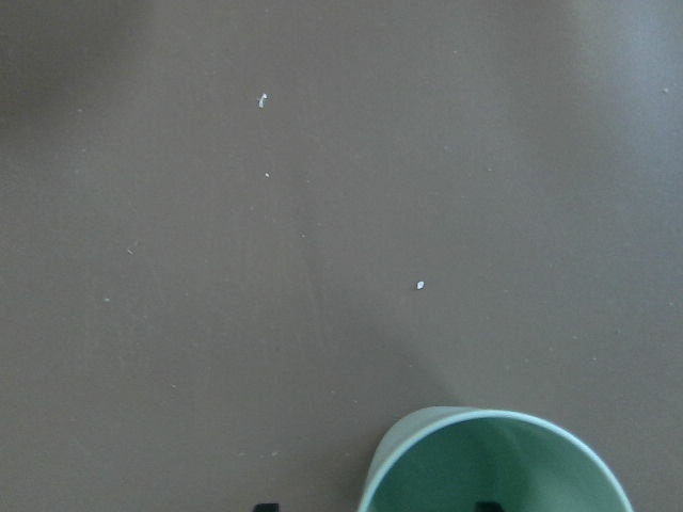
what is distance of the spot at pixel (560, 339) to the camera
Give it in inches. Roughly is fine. 8 inches
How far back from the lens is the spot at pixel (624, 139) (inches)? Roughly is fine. 9 inches
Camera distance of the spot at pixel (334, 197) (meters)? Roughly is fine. 0.22 meters
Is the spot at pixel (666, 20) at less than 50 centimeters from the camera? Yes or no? yes
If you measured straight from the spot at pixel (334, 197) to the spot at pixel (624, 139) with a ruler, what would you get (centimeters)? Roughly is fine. 14 centimeters
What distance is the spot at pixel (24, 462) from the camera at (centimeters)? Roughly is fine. 21 centimeters
